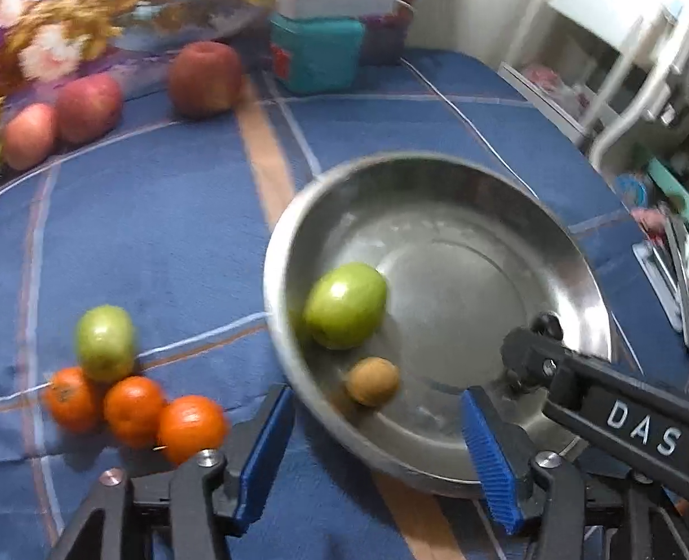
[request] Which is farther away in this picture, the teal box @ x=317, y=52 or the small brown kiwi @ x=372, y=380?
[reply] The teal box.
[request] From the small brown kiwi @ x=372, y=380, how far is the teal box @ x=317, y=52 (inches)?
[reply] 11.8in.
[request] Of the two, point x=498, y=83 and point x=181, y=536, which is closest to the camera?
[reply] Point x=181, y=536.
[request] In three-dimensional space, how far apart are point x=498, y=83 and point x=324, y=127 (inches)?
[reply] 13.8in.
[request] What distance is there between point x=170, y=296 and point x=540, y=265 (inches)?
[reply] 10.5in.
